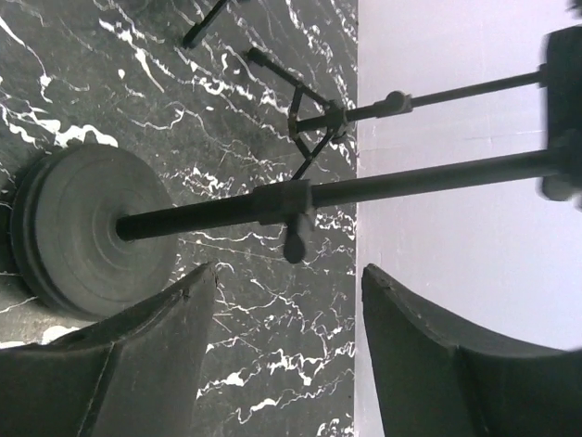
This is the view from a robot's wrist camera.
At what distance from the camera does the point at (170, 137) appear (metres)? Seen from the camera, the point at (170, 137) lies at a depth of 0.306m.
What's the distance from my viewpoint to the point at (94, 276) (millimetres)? In camera coordinates, the point at (94, 276) has a depth of 220mm.
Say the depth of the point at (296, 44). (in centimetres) In this image, the depth of the point at (296, 44) is roughly 52.1cm.
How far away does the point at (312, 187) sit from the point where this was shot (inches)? The distance from the camera to the point at (312, 187) is 7.3in.
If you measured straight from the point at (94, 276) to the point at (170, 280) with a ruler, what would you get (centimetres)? Going straight from the point at (94, 276) to the point at (170, 280) covers 7.9cm.
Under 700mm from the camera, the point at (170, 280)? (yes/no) yes
